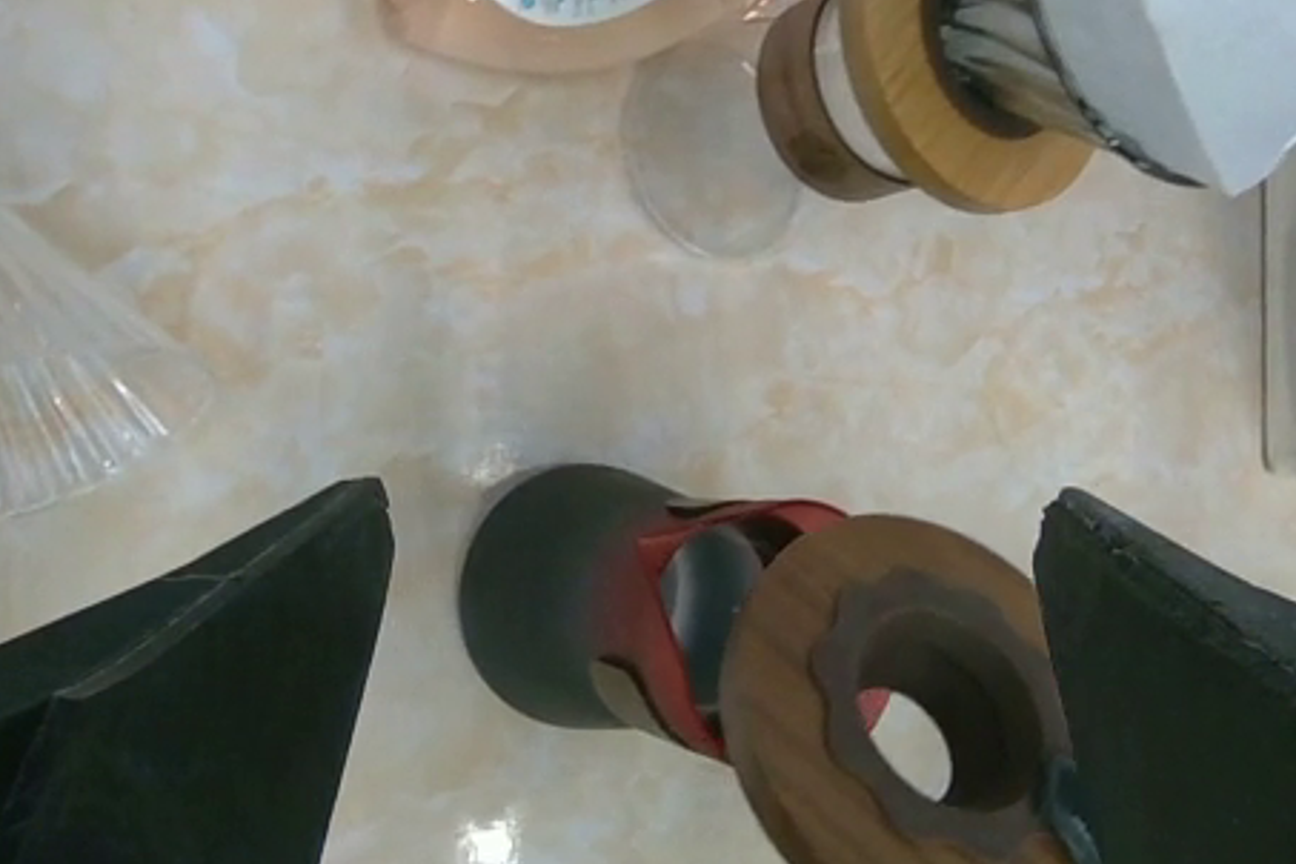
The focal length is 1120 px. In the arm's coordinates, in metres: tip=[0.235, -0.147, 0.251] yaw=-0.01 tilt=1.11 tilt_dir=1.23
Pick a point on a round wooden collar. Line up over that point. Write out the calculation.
Round wooden collar: pixel (891, 602)
Going straight down, the gripper lands at: (291, 522)
Gap right in the image ~ 0.093 m
Gap up in the image ~ -0.018 m
Image right, in the arm's axes = (cos(yaw), sin(yaw)) = (cos(-0.01), sin(-0.01)) = (1.000, -0.010)
Image up, in the arm's axes = (-sin(yaw), cos(yaw)) = (0.010, 1.000)
Move = gap right * image right + gap up * image up = 0.093 * (1.000, -0.010) + (-0.018) * (0.010, 1.000) = (0.093, -0.019) m
Target = tip + move = (0.235, -0.147) + (0.093, -0.019) = (0.328, -0.166) m
Distance to move = sqrt(0.093**2 + (-0.019)**2) = 0.095 m
Already lined up (within 0.02 m)? 0.095 >= 0.02, so no
